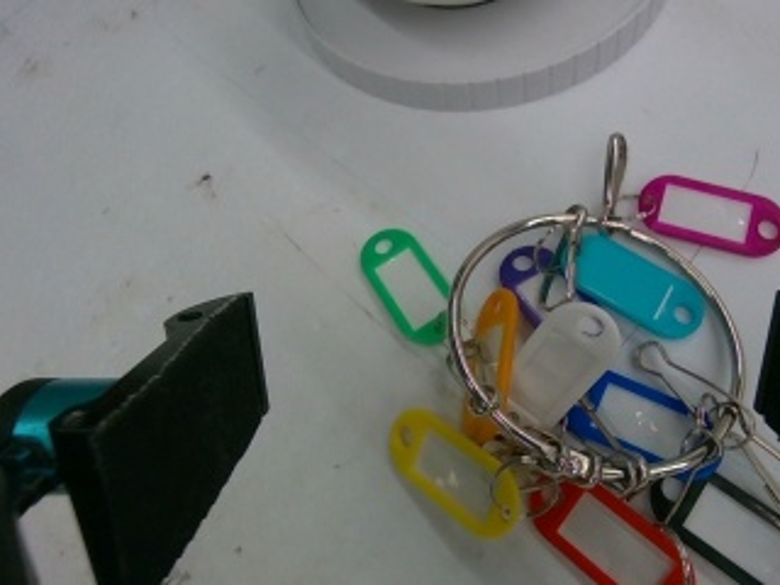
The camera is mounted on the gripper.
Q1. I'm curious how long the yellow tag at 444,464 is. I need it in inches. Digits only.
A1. 1.8

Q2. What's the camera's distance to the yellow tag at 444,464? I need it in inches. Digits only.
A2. 6.0

